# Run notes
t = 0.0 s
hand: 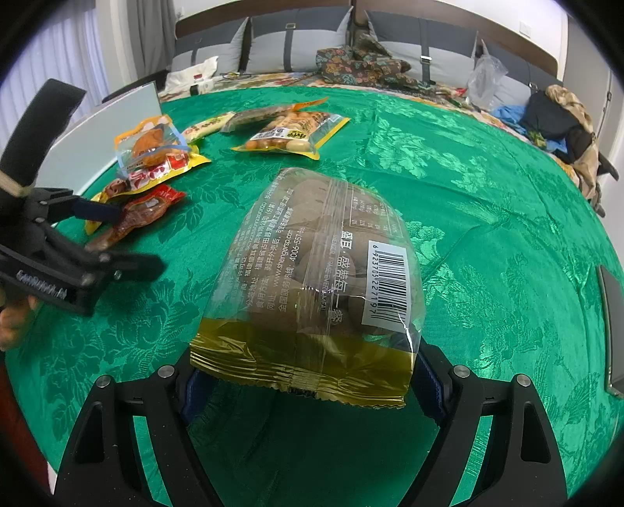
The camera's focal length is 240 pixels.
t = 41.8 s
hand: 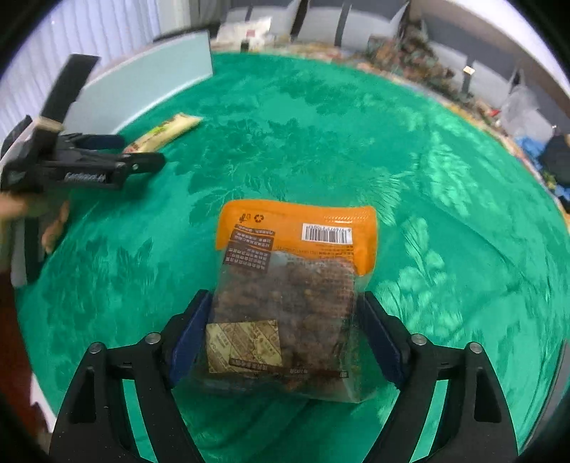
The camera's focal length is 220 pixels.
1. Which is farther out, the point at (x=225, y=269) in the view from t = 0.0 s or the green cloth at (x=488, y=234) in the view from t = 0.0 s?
The green cloth at (x=488, y=234) in the view from t = 0.0 s, I'd say.
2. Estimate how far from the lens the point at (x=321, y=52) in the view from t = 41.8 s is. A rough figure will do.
It's 715 millimetres away.
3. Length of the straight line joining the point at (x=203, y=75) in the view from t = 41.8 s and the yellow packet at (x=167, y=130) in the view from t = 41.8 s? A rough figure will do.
Around 224 millimetres, point to point.
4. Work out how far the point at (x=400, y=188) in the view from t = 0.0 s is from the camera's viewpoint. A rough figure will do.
About 191 millimetres.
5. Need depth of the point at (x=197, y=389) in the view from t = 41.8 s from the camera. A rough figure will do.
The depth is 86 millimetres.
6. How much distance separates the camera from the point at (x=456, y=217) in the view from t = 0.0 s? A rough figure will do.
Looks like 168 millimetres.
